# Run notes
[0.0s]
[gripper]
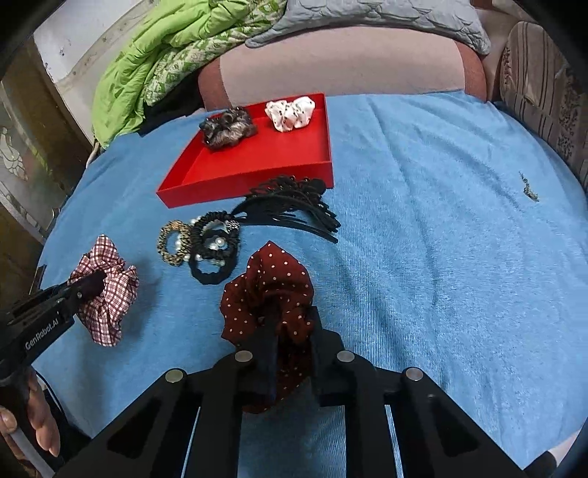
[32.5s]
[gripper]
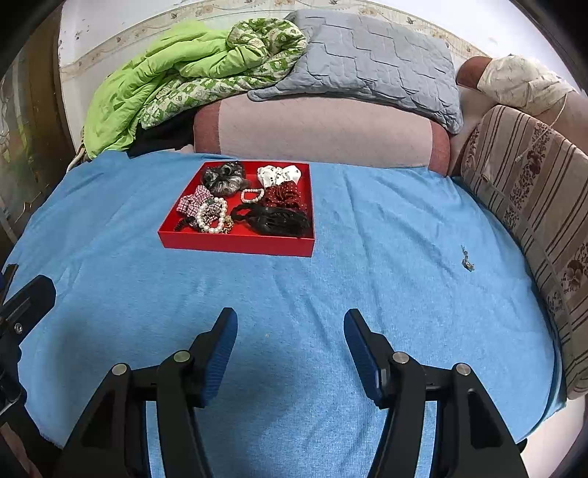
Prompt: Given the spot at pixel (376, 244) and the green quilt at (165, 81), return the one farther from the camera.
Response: I think the green quilt at (165, 81).

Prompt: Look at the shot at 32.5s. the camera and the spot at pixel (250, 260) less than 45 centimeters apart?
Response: yes

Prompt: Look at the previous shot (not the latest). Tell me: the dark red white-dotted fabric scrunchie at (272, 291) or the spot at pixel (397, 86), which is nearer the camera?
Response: Looks like the dark red white-dotted fabric scrunchie at (272, 291).

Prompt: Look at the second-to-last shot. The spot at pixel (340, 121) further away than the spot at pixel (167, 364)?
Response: yes

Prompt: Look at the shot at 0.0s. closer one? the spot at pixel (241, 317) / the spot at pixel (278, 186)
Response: It looks like the spot at pixel (241, 317) is nearer.

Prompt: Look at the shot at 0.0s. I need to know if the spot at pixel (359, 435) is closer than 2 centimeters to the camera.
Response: no

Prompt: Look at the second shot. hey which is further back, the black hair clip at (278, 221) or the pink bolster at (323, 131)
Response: The pink bolster lies farther out.

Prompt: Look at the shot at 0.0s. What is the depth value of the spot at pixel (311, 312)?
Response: 10.6 centimeters from the camera.

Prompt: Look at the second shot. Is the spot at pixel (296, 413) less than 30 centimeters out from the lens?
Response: yes

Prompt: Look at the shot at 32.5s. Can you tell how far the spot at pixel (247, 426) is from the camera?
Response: Roughly 16.7 centimeters.

